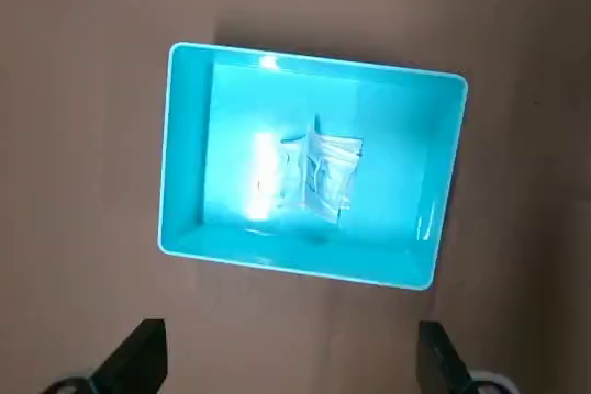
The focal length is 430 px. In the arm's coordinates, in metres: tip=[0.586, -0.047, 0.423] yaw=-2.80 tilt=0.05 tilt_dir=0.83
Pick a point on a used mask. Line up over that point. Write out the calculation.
Used mask: at (320, 173)
Going straight down, the gripper lands at: (330, 180)
Error right in the picture: about -0.014 m
Error up in the picture: about 0.009 m
Picture right, in the arm's axes = (cos(yaw), sin(yaw)) = (cos(-2.80), sin(-2.80)) = (-0.942, -0.335)
Picture up, in the arm's axes = (-sin(yaw), cos(yaw)) = (0.335, -0.942)
Move = error right * picture right + error up * picture up = -0.014 * (-0.942, -0.335) + 0.009 * (0.335, -0.942) = (0.016, -0.004) m
Target = tip + move = (0.586, -0.047) + (0.016, -0.004) = (0.602, -0.051) m
Length of the move = sqrt(0.016^2 + (-0.004)^2) = 0.016 m
Lined up before moving (within 0.02 m)? 0.016 < 0.02, so yes
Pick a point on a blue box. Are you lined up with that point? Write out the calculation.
Blue box: at (437, 183)
Going straight down, the gripper lands at: (330, 180)
Error right in the picture: about 0.128 m
Error up in the picture: about 0.004 m
Picture right, in the arm's axes = (cos(yaw), sin(yaw)) = (cos(-2.80), sin(-2.80)) = (-0.942, -0.335)
Picture up, in the arm's axes = (-sin(yaw), cos(yaw)) = (0.335, -0.942)
Move = error right * picture right + error up * picture up = 0.128 * (-0.942, -0.335) + 0.004 * (0.335, -0.942) = (-0.119, -0.047) m
Target = tip + move = (0.586, -0.047) + (-0.119, -0.047) = (0.467, -0.094) m
Length of the move = sqrt((-0.119)^2 + (-0.047)^2) = 0.128 m
Lined up (within 0.02 m)? 0.128 >= 0.02, so no
